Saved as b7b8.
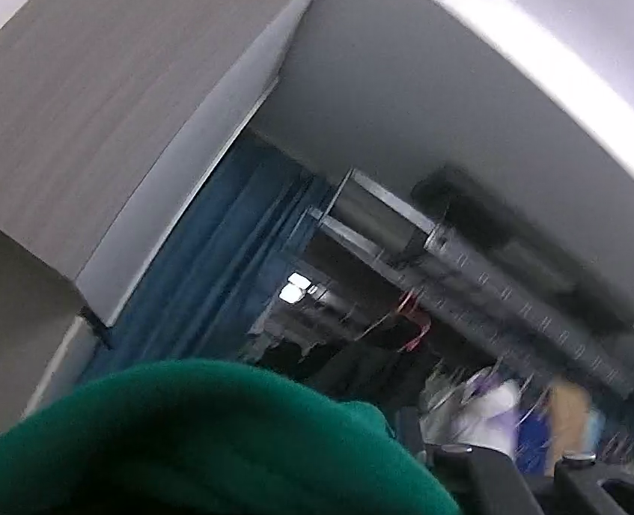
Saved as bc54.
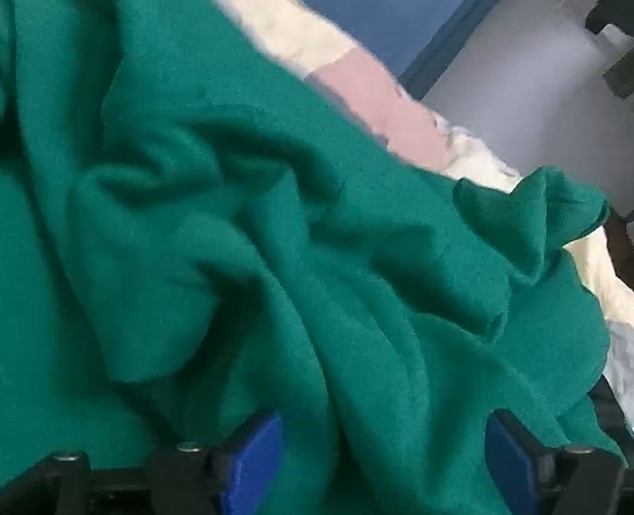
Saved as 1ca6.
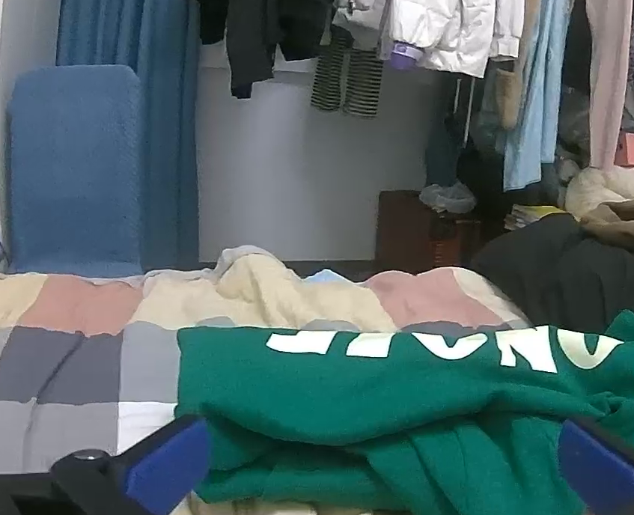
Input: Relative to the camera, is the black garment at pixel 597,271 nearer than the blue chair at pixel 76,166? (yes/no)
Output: Yes.
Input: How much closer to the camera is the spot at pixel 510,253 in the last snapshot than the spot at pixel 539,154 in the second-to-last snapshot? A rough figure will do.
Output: 1.3 m.
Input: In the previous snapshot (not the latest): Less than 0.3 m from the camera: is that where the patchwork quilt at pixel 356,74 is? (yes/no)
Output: No.
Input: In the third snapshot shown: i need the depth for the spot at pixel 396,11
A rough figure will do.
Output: Around 1.3 m.
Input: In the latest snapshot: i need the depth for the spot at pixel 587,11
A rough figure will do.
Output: Around 1.6 m.
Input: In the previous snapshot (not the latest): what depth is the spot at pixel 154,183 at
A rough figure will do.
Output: Around 0.2 m.
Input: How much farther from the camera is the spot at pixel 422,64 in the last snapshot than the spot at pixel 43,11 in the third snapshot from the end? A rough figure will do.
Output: 0.3 m.
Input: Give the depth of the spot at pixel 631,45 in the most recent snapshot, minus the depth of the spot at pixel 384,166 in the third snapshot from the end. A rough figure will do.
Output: -0.7 m.
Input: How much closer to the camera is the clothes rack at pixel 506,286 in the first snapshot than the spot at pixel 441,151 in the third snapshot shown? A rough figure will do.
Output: 0.5 m.
